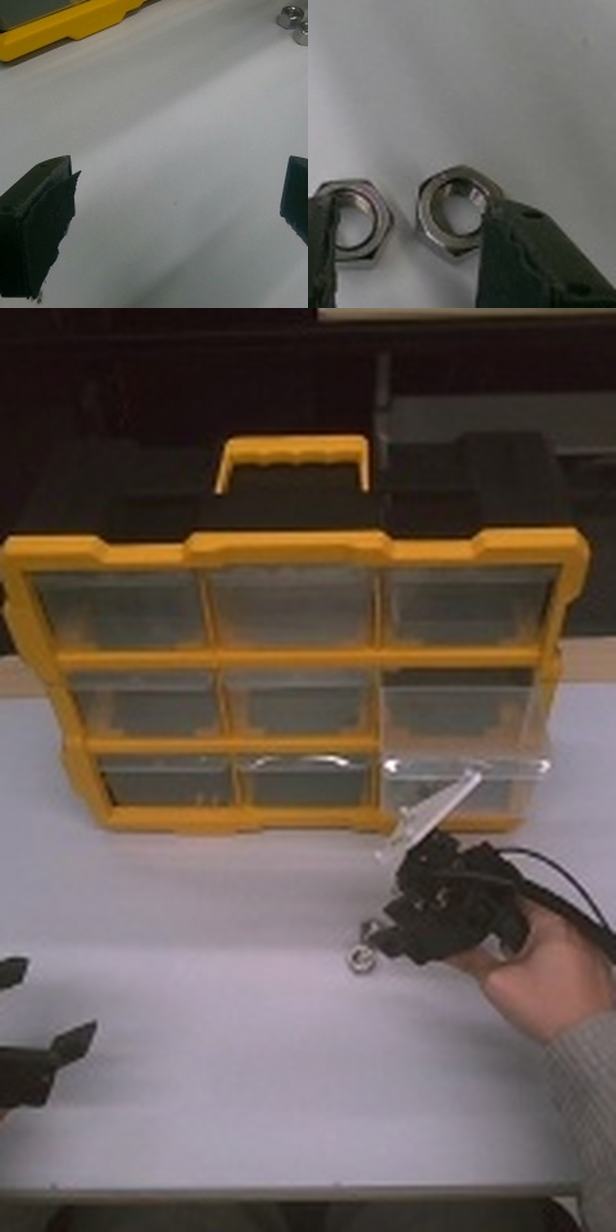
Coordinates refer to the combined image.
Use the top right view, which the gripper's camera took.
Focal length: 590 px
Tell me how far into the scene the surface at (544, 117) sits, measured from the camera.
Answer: ~0.171 meters
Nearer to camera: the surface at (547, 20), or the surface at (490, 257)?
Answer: the surface at (490, 257)
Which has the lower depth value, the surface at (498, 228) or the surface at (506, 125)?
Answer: the surface at (498, 228)
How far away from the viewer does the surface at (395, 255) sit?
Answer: ~0.152 meters
